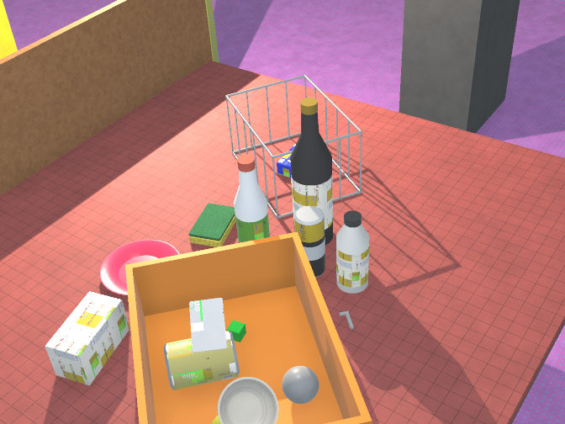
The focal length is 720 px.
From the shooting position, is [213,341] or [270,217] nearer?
[213,341]

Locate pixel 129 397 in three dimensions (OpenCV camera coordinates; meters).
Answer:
(-0.243, 0.296, 1.140)

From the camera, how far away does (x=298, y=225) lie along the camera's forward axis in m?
1.26

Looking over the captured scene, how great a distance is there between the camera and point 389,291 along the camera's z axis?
1.30 m

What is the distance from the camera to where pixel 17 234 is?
1.48m

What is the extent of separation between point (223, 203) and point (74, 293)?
0.37 metres

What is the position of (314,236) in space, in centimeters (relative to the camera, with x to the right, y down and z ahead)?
(5.5, 4.4, 126.7)

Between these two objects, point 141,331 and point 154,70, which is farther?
point 154,70

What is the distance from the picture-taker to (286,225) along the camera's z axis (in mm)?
1458

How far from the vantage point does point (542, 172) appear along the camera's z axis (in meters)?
1.55

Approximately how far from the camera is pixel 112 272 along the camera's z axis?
1361mm

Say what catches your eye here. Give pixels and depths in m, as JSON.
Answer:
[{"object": "card", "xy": [208, 325], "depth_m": 1.130}, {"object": "bottle", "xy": [352, 254], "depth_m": 1.239}, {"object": "can", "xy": [199, 363], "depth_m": 1.104}, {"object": "bowl", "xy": [248, 403], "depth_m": 1.022}]

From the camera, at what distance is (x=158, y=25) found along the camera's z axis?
1842mm

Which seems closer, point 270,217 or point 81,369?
point 81,369

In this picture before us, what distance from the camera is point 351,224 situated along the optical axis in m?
1.22

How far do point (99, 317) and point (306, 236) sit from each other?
37.8 cm

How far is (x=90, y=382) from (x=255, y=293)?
326 millimetres

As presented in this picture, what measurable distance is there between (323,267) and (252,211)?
172 millimetres
